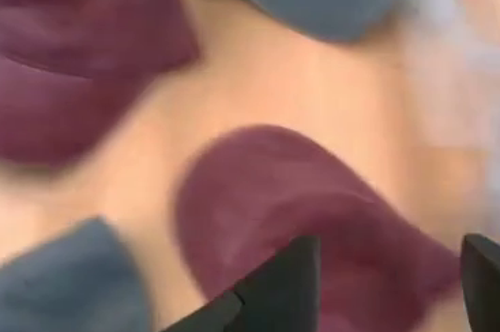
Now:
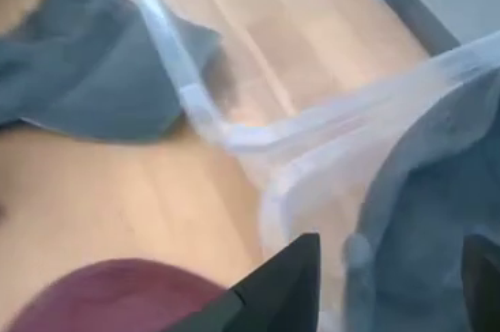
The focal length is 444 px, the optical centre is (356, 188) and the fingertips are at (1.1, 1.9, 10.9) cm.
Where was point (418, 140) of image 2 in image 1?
out of view
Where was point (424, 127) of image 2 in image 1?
out of view
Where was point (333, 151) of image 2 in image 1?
out of view
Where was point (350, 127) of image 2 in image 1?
out of view
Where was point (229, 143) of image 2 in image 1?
[466, 55]
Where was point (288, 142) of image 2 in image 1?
out of view
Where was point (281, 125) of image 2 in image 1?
out of view
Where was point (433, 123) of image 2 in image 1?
out of view
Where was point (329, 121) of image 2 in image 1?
out of view
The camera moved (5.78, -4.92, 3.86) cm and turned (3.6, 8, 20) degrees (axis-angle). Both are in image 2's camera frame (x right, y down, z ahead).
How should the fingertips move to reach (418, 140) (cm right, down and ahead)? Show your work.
In image 1: out of view, so can't triangulate
Estimated depth ≈ 19.5 cm
Right of the camera = (x - centre x) × depth / focal length = (418 - 356) × 19.5 / 444 = 2.7 cm
Down from the camera = (y - centre y) × depth / focal length = (140 - 188) × 19.5 / 444 = -2.1 cm
Offset = (right, down, depth) - fingertips = (2.7, -2.1, 19.5) - (1.1, 1.9, 10.9) = (1.6, -4.0, 8.6) cm
Is that point where the fingertips would close? no
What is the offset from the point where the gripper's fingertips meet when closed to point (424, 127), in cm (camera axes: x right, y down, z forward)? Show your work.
In image 1: out of view, so can't triangulate
Estimated depth ≈ 19.4 cm
Right of the camera = (x - centre x) × depth / focal length = (424 - 356) × 19.4 / 444 = 3.0 cm
Down from the camera = (y - centre y) × depth / focal length = (127 - 188) × 19.4 / 444 = -2.7 cm
Offset = (right, down, depth) - fingertips = (3.0, -2.7, 19.4) - (1.1, 1.9, 10.9) = (1.9, -4.6, 8.5) cm
Is that point where the fingertips would close? no
